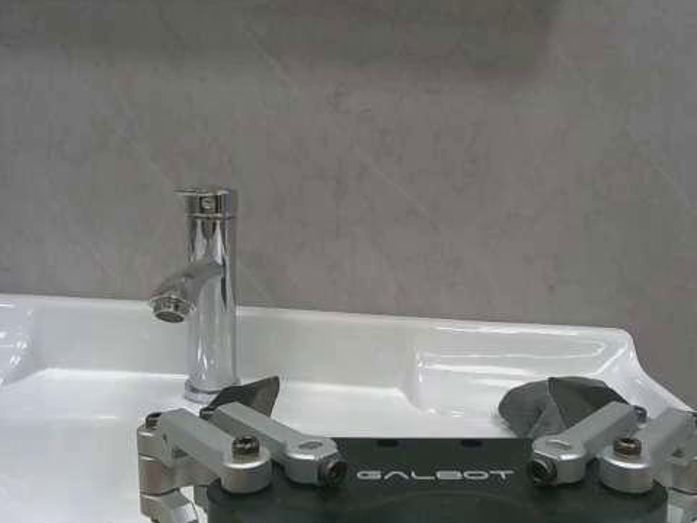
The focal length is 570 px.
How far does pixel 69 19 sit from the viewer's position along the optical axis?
0.551 m

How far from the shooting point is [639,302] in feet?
1.835

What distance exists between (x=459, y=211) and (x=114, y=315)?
13.89 inches

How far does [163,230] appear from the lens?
0.575m

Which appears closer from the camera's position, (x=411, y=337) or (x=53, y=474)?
(x=53, y=474)

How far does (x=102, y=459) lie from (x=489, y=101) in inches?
18.39

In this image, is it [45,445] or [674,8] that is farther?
[674,8]

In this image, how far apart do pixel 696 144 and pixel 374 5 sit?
34.5 centimetres

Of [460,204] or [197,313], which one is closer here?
[197,313]

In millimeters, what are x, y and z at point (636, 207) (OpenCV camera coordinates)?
(289, -54, 546)

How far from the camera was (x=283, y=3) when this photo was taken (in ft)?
1.765

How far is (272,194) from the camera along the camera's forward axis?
56.4 centimetres

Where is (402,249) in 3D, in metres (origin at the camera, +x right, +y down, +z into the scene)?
(0.055, -0.012, 0.565)

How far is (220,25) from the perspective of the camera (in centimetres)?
54.4

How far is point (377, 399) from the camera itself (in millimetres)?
532

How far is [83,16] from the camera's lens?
55.0 cm

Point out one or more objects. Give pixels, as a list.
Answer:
- tap (204, 289)

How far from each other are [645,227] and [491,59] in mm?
229
